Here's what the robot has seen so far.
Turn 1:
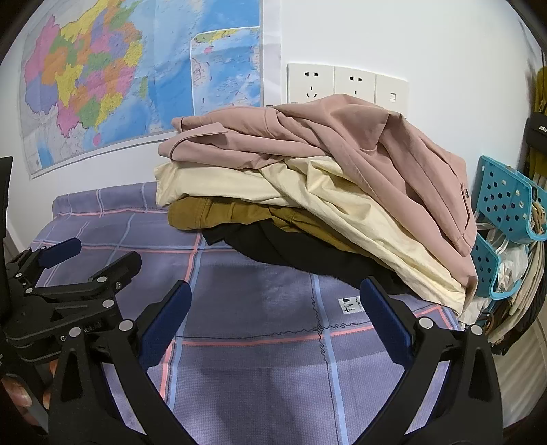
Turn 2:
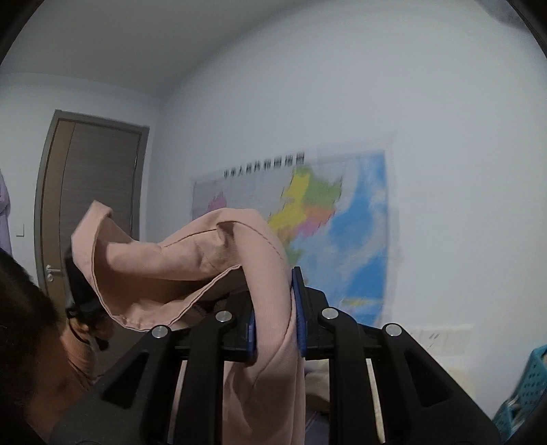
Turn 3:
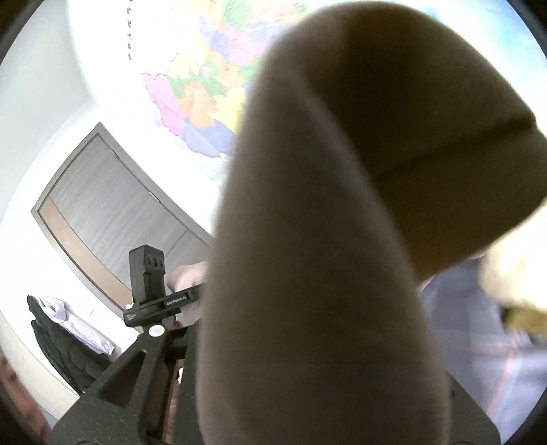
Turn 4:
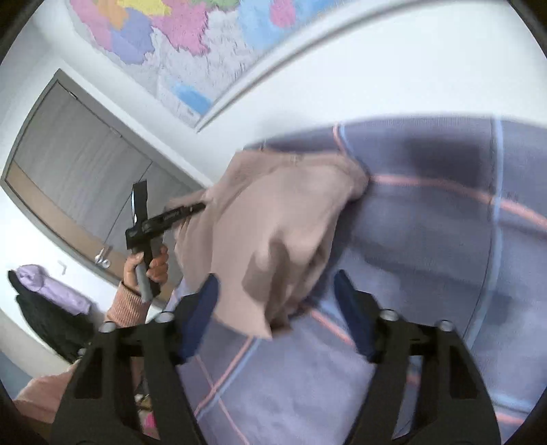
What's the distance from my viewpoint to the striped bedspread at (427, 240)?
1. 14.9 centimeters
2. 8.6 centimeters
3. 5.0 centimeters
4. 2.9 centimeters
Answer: 1. 14.9 centimeters
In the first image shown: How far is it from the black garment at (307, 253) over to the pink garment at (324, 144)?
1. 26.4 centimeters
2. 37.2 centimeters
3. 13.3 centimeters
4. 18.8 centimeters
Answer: 3. 13.3 centimeters
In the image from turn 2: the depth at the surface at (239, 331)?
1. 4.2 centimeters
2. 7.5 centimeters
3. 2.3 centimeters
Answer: 2. 7.5 centimeters
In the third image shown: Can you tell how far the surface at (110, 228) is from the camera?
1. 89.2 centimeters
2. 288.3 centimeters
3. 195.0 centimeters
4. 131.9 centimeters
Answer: 4. 131.9 centimeters
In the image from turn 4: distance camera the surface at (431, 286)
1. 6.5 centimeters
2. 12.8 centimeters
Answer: 2. 12.8 centimeters
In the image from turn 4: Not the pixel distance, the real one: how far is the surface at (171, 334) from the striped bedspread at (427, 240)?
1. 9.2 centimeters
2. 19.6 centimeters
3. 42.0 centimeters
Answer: 2. 19.6 centimeters
